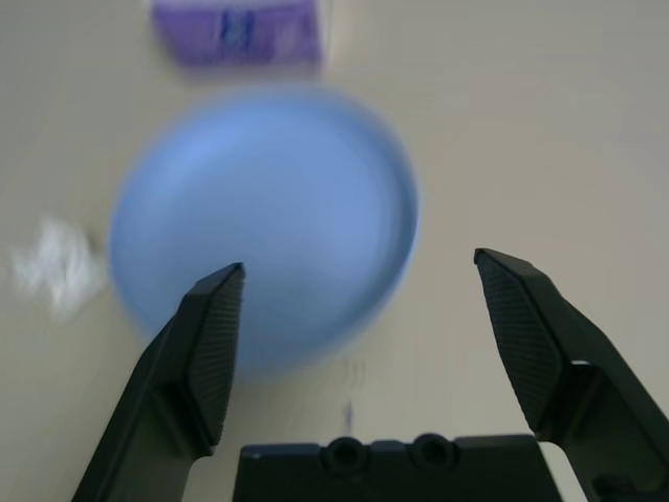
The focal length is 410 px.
Prompt: I'd like the distance from the camera to the blue plate at (265, 224). [inches]
Write 'unknown' for anything that's not in the picture.
Response: 11.1 inches

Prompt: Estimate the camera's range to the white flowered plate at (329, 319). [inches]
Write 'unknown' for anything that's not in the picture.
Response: unknown

